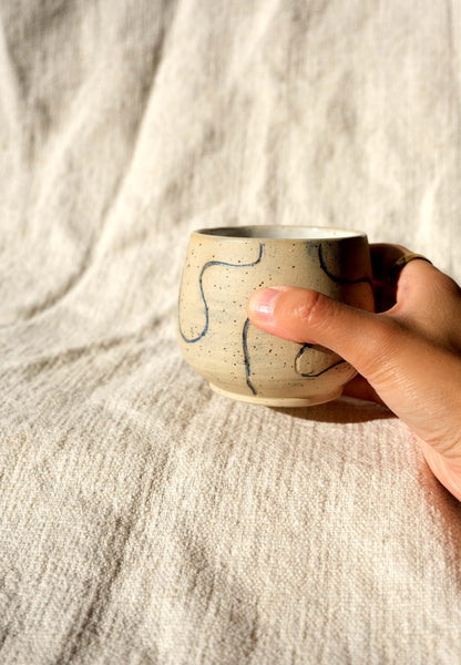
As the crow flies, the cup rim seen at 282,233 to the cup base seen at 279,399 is 9 cm.
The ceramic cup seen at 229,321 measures 9 cm across.
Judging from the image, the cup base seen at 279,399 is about 6 cm long.
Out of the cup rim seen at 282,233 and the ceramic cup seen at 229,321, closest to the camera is the ceramic cup.
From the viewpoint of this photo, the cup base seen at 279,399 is 45 cm away.
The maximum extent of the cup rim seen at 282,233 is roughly 8 cm.
